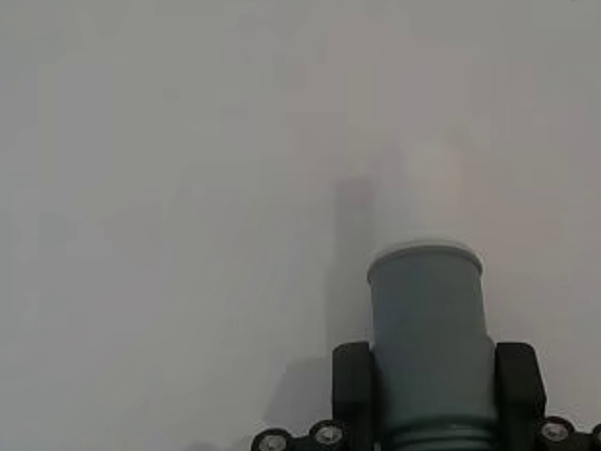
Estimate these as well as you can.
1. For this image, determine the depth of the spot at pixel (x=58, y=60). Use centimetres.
It's roughly 22.7 centimetres from the lens.
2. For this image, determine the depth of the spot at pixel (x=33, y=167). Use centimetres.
It's roughly 21.1 centimetres from the lens.
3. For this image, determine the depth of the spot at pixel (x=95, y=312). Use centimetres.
It's roughly 19.2 centimetres from the lens.
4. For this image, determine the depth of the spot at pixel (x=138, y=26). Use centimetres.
It's roughly 23.1 centimetres from the lens.
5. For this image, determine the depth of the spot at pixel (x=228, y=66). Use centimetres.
It's roughly 22.4 centimetres from the lens.
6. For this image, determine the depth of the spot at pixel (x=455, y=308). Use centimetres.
It's roughly 16.1 centimetres from the lens.
